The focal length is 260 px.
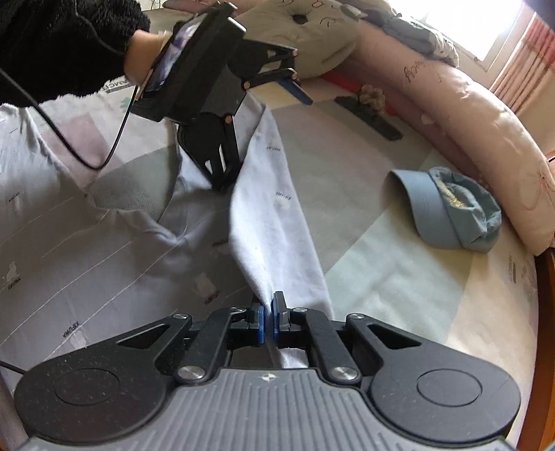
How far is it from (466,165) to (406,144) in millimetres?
202

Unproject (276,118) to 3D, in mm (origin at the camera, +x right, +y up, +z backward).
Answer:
(13, 192, -384)

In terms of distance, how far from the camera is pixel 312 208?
0.956ft

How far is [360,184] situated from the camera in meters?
0.344

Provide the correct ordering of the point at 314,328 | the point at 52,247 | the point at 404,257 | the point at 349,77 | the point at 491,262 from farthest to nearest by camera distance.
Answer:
1. the point at 349,77
2. the point at 491,262
3. the point at 404,257
4. the point at 52,247
5. the point at 314,328

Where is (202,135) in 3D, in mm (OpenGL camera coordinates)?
(-59, 92, -214)

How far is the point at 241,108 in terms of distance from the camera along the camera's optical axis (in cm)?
37.9

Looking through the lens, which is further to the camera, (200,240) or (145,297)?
(200,240)

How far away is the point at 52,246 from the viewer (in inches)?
7.20

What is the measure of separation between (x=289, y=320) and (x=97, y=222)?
207 mm

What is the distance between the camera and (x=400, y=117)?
0.556m

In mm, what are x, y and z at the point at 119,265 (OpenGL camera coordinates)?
(-128, -23, -196)

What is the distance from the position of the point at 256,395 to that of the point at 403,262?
0.953 ft

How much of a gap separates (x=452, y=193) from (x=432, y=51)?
420 mm

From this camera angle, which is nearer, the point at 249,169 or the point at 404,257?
the point at 249,169

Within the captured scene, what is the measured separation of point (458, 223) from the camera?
321 millimetres

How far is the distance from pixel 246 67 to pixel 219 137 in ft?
0.233

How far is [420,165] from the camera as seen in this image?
0.442 m

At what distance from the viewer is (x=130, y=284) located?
0.191 metres

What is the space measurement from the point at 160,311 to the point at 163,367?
0.136m

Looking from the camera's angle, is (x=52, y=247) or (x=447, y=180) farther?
(x=447, y=180)

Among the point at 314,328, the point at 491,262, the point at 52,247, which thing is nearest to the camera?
the point at 314,328

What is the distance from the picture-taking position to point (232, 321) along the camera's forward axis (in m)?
0.095
